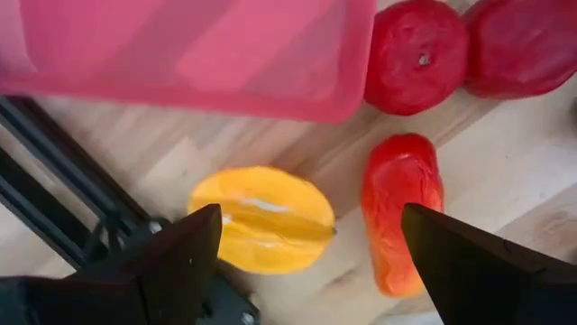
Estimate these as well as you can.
what's the real distance the surface at 207,199 to the surface at 401,129
Give it in cm. Round it. Spell it out. fifteen centimetres
Guess how far the surface at 324,76 is from the lens. Give it in cm. Round it. Spell it out. twenty-one centimetres
distance the surface at 334,87 and the surface at 400,51
Give it in cm. Round it. Spell it out. six centimetres
Judging from the image, how far is the surface at 141,198 from the surface at 324,76? Give it in cm. Round it. Spell it out. eighteen centimetres
Please report the distance between the lens and the surface at 538,48. Give it in cm. Round it. Spell it out. sixteen centimetres
Report the depth value at the surface at 207,199. Give it in cm. Round it. Spell it out. twenty centimetres
